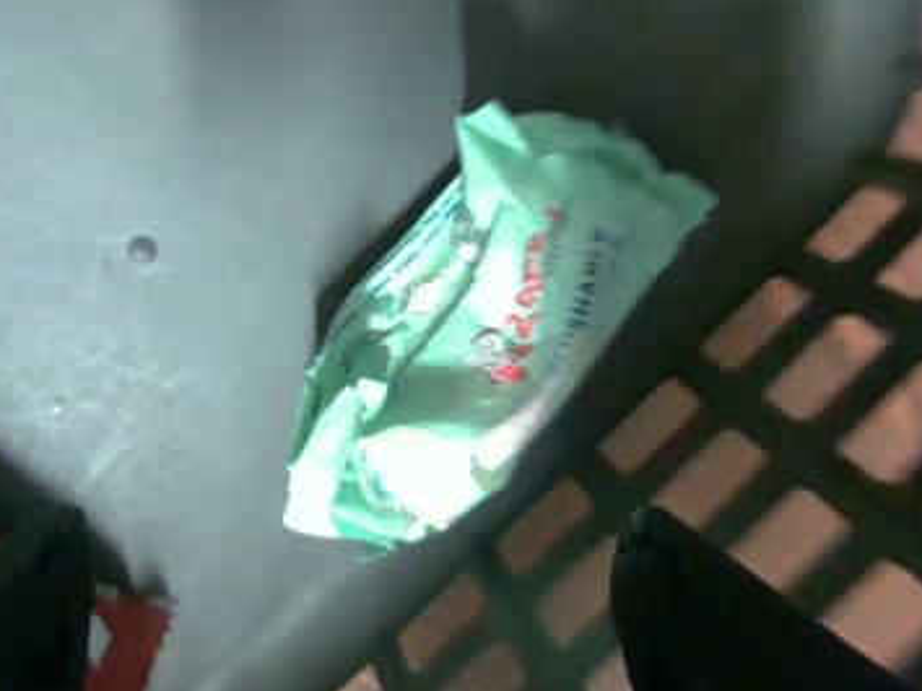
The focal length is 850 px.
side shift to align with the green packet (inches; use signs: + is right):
+1.1
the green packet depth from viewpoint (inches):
7.1
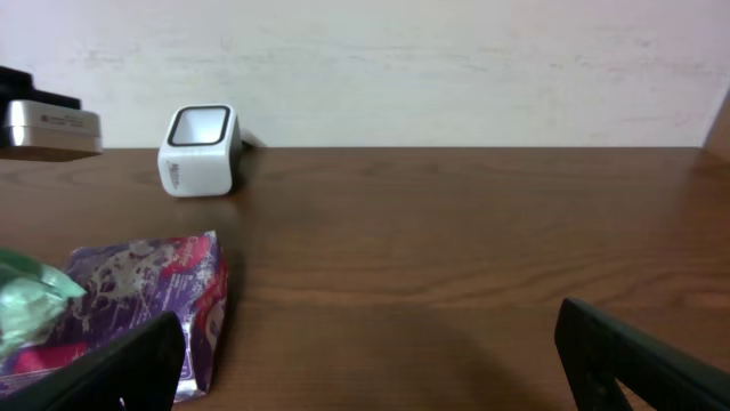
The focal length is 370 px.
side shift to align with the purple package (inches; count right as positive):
-6.3
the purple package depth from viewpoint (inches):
10.7
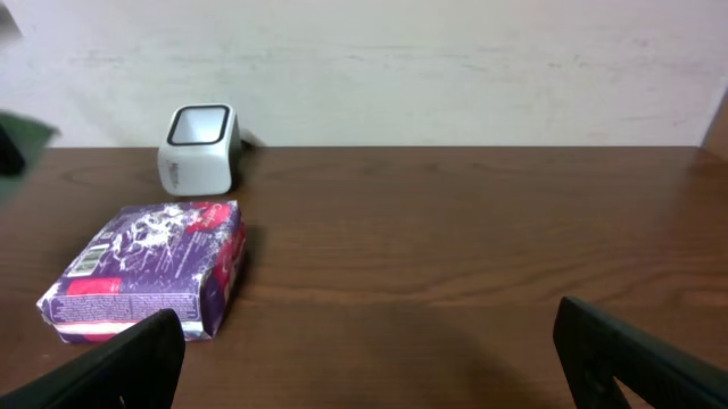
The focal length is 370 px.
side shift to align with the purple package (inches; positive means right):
-6.2
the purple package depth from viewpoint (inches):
11.1
